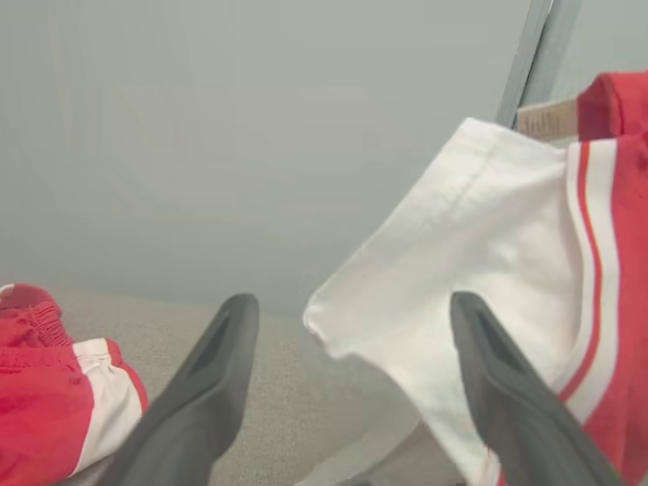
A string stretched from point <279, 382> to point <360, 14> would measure 505mm.
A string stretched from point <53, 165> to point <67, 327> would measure 361mm.
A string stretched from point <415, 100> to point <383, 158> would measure 93mm.
